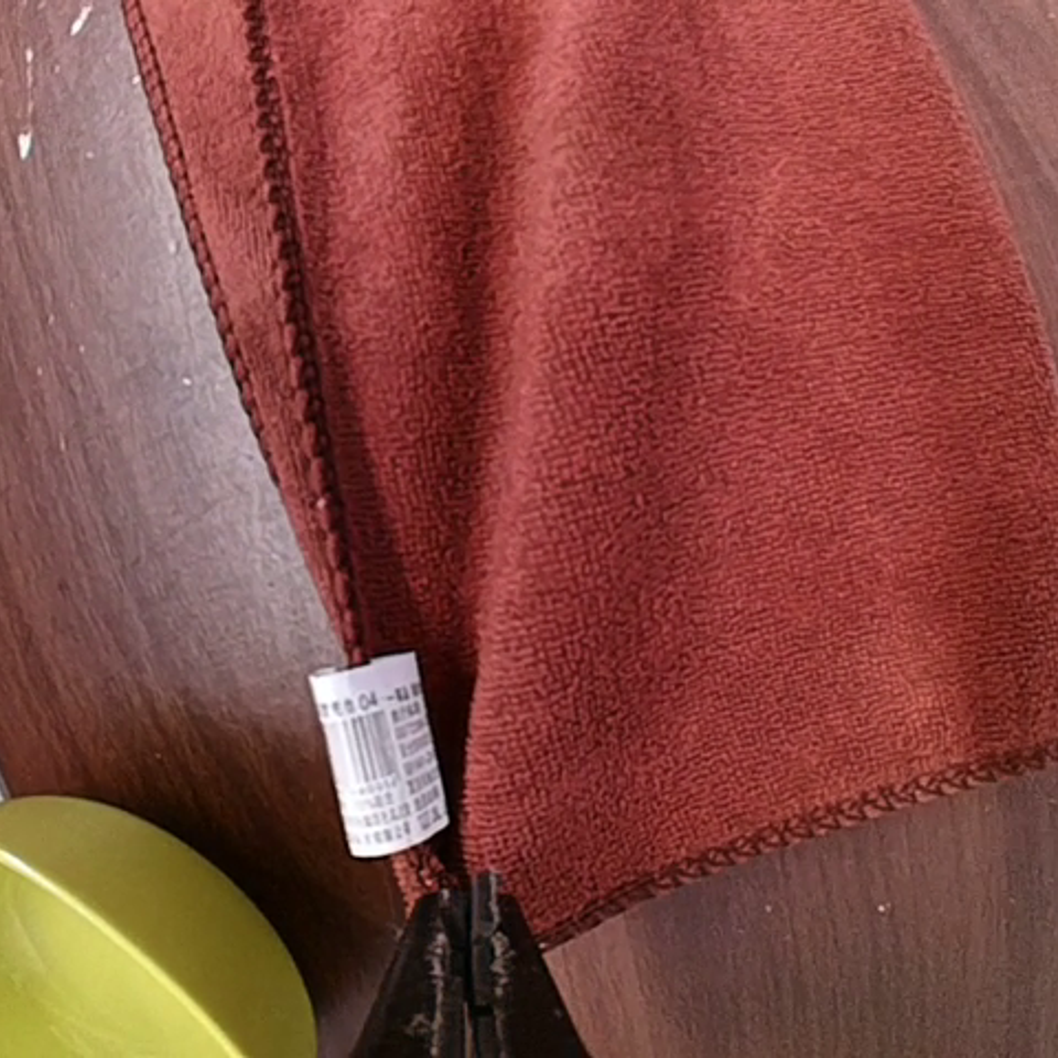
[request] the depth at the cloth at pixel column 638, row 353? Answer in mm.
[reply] 107 mm
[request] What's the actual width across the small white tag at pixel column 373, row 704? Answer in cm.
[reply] 1.4 cm
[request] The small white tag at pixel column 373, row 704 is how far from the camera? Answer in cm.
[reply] 9.6 cm
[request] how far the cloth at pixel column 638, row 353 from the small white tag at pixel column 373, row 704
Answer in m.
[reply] 0.063 m
